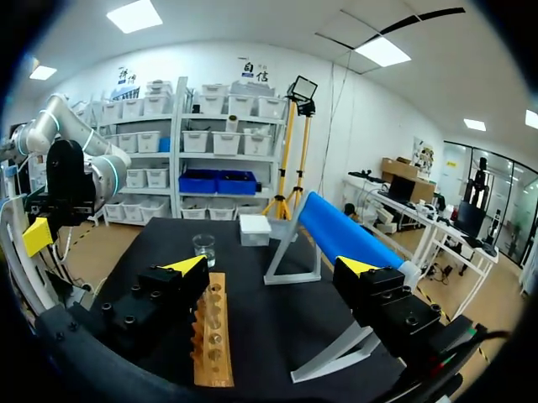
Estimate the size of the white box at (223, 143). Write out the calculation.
Actual size ≈ 25.6 cm
Opposite edges: (213, 143), (239, 143)
Apparent size = 239 - 213 = 26 px
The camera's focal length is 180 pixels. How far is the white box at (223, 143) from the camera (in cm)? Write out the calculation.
Distance from the camera = focal length · actual size / apparent size = 180 · 25.6 / 26 = 177.2 cm
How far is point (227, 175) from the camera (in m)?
2.23
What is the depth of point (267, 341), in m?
0.27
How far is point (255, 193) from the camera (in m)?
1.99
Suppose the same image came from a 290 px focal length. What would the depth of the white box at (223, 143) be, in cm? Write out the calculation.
Distance from the camera = focal length · actual size / apparent size = 290 · 25.6 / 26 = 285.5 cm
